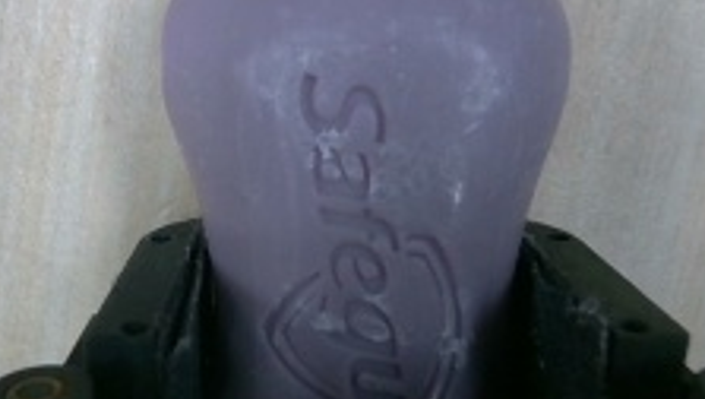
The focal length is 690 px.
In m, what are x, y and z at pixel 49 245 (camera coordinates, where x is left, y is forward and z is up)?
(0.048, 0.103, -0.007)

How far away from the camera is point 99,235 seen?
0.104m

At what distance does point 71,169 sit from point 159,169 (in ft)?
0.044

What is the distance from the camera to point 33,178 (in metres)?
0.101

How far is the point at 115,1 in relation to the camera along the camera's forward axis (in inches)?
3.91

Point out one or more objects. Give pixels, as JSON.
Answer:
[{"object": "purple soap", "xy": [361, 254]}]

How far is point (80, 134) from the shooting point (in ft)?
0.333

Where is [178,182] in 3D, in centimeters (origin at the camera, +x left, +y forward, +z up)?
(2.7, 10.5, 0.3)

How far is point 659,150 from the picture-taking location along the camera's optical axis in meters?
0.116

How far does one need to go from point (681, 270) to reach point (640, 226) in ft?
0.036

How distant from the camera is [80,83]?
0.100 m

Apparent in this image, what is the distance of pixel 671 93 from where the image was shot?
0.115m

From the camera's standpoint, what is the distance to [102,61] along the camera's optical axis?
0.329 feet
